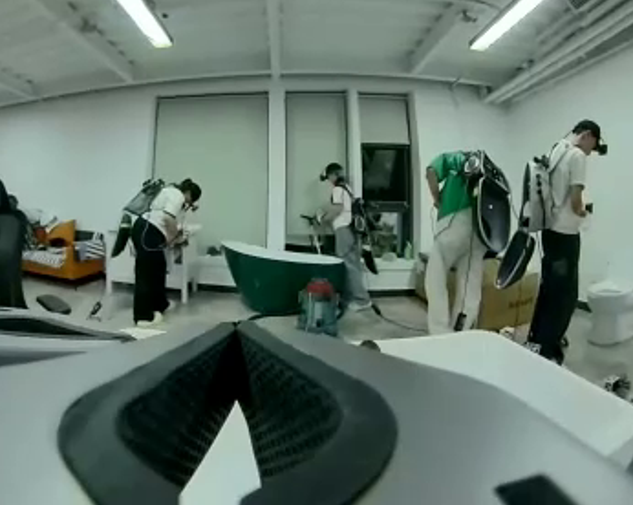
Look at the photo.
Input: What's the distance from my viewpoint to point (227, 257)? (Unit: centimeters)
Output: I'd say 277.3 cm.
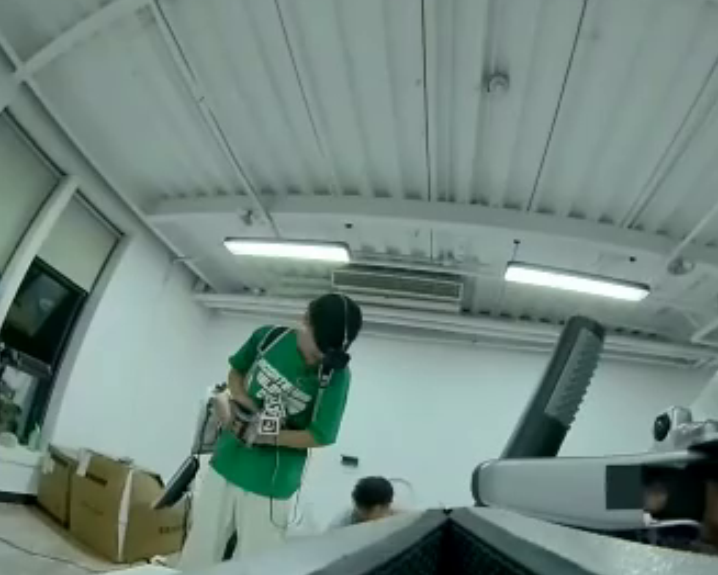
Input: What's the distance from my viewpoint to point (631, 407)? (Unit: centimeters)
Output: I'd say 261.6 cm.
